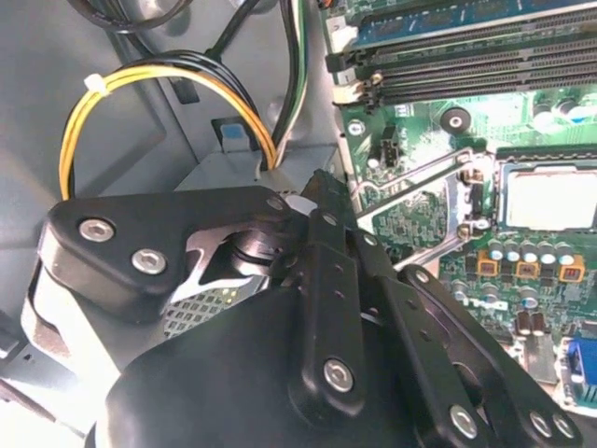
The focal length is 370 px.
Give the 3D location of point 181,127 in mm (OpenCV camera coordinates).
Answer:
(-71, -57, 226)

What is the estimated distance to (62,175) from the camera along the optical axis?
14.8 centimetres

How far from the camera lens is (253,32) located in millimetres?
173

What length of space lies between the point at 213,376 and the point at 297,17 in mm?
136

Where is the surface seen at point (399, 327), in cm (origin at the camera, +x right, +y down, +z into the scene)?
(2.4, 2.5, 8.6)

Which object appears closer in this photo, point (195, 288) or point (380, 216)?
point (195, 288)

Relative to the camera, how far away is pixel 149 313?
2.91 inches

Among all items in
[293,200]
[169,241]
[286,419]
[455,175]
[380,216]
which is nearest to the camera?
[286,419]

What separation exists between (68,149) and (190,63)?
5.9 cm

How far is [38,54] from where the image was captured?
0.152 meters

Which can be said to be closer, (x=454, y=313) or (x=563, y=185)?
(x=454, y=313)

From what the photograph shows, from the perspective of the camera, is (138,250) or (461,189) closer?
(138,250)

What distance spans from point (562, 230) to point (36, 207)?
8.97 inches

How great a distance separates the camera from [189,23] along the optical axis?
0.593ft

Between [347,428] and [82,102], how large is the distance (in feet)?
0.433

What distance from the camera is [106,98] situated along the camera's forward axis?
0.179 meters

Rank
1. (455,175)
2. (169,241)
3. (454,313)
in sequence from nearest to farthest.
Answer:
(169,241), (454,313), (455,175)

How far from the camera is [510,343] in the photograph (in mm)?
232

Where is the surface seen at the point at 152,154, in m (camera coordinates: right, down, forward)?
(-0.082, -0.037, 0.208)

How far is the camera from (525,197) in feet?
0.521

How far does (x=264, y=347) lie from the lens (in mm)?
72

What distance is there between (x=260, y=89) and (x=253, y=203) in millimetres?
102

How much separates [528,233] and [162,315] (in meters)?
0.171
